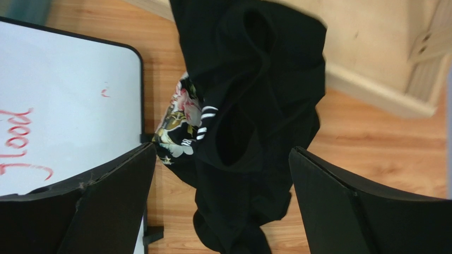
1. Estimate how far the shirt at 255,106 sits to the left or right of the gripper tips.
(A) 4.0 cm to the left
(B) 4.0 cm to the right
B
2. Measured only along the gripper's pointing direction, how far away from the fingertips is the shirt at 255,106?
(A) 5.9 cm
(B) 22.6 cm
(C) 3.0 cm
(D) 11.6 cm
D
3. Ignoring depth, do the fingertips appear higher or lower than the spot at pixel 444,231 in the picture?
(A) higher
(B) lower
A
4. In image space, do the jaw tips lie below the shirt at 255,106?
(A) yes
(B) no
A
